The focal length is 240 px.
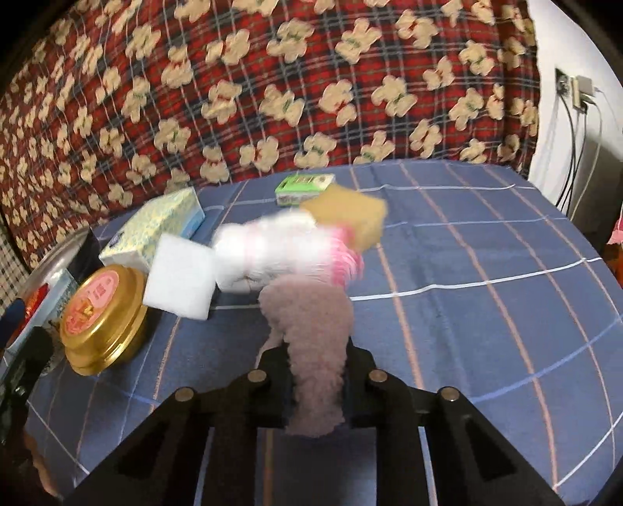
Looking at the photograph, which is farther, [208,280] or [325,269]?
[208,280]

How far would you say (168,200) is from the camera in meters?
0.253

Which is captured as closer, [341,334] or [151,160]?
[341,334]

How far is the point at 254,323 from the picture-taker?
0.174 meters

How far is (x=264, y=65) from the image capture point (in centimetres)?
26.3

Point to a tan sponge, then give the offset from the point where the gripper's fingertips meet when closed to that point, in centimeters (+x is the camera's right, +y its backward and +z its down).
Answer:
(346, 217), offset (2.5, -6.1, -7.7)

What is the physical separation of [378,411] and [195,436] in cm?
5.8

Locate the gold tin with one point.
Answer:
(103, 317)

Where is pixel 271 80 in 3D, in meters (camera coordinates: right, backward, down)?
(-0.067, -0.284, -0.294)

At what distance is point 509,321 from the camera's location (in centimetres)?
13.7

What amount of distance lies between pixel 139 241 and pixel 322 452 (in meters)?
0.241

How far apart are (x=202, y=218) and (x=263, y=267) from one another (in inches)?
9.08

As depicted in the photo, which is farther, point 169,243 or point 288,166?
point 288,166

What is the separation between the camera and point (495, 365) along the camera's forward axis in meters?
0.117

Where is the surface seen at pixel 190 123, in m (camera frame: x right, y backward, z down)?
(-0.210, -0.312, -0.247)

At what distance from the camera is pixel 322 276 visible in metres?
0.115

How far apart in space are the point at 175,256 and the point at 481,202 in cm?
36.1

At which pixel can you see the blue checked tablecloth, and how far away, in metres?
[467,272], 0.180 metres

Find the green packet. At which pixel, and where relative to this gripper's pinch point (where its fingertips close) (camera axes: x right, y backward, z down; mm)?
(304,187), offset (-13, -154, -137)

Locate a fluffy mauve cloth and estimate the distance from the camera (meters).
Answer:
(307, 323), 0.092 meters

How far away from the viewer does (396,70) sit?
26.9 cm

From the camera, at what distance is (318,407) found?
0.244 ft

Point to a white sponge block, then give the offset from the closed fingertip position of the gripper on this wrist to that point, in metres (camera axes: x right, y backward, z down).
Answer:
(179, 278), offset (-0.104, -0.033, -0.028)
